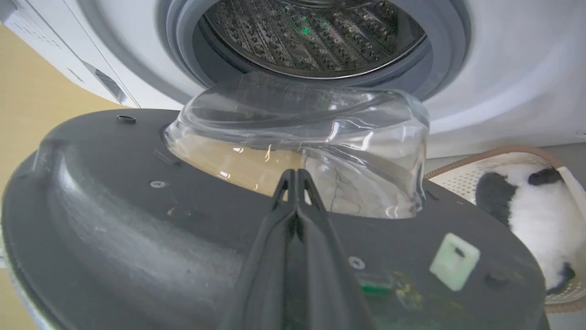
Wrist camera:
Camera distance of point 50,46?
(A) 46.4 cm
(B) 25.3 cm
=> (B)
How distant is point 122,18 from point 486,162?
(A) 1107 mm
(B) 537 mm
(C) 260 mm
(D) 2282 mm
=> (B)
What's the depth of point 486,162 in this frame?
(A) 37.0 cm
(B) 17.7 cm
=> (A)
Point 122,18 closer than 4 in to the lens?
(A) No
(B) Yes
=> (A)
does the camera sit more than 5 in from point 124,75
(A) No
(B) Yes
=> (B)
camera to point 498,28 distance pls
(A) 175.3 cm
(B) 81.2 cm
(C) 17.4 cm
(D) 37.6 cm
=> (C)
